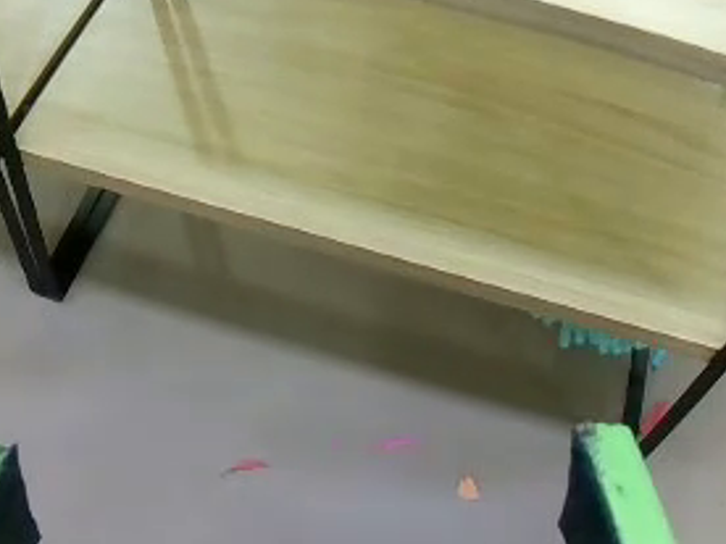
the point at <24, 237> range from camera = 56 cm
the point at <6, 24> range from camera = 54 cm
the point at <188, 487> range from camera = 57 cm
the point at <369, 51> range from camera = 55 cm
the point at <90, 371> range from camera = 60 cm
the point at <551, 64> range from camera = 56 cm
